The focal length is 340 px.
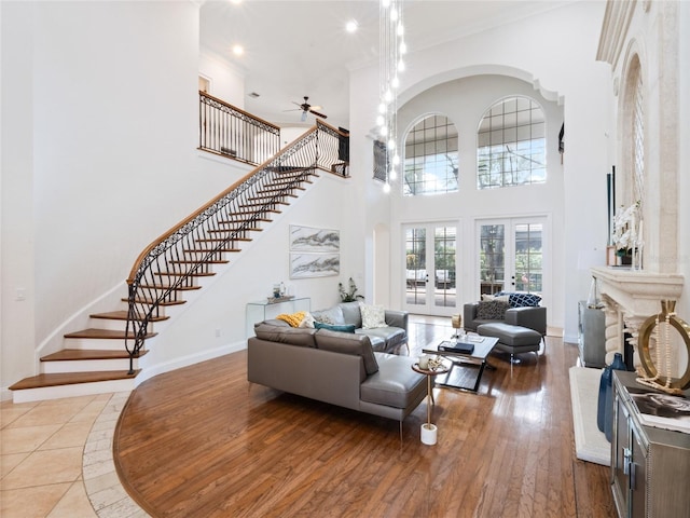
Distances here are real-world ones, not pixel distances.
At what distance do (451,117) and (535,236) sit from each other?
142 inches

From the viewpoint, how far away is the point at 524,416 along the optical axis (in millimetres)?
3330

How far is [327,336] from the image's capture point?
129 inches

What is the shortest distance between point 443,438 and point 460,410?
63 centimetres

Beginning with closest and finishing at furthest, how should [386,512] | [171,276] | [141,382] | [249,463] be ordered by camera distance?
[386,512] < [249,463] < [141,382] < [171,276]

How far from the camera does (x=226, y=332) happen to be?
5.46 meters

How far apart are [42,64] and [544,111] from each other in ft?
29.3

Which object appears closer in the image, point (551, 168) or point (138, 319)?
point (138, 319)

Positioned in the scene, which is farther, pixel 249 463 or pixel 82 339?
pixel 82 339

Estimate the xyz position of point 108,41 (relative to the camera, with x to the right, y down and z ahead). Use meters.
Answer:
(-3.46, -3.18, 5.00)

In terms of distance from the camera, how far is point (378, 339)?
15.8 feet

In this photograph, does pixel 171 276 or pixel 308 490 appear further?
pixel 171 276

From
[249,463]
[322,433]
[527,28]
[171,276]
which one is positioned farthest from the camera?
[527,28]

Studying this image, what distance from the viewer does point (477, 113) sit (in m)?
8.31

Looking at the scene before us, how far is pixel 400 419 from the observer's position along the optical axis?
2.90 m

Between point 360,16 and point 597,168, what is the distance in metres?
5.25

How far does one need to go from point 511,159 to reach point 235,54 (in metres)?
6.96

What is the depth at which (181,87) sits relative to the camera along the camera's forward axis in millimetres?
6109

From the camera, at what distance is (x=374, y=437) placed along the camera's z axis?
2.96m

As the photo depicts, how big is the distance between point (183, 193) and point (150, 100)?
5.06 feet

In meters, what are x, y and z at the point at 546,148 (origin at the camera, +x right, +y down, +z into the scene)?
(4.45, -2.44, 7.56)

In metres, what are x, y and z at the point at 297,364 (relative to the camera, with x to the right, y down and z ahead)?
(-0.48, 1.06, 3.44)

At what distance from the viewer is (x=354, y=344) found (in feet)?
10.2
